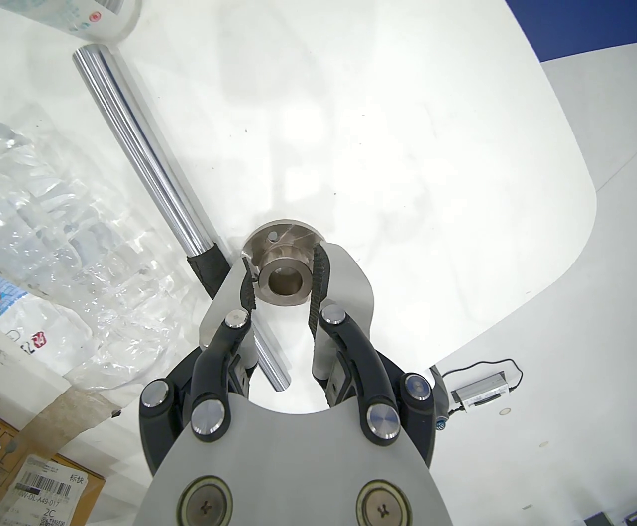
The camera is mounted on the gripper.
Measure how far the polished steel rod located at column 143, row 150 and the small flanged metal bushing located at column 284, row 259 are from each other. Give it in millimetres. Approximately 86 millimetres.
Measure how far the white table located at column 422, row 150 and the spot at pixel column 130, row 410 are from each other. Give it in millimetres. Approximately 319 millimetres.
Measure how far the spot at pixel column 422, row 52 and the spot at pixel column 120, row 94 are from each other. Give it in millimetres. Approximately 142 millimetres.
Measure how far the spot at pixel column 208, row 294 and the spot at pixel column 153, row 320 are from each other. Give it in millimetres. Approximately 32 millimetres.
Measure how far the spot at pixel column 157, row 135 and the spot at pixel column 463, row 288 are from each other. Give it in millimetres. Approximately 210 millimetres.
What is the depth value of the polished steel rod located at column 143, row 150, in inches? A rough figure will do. Approximately 4 inches.
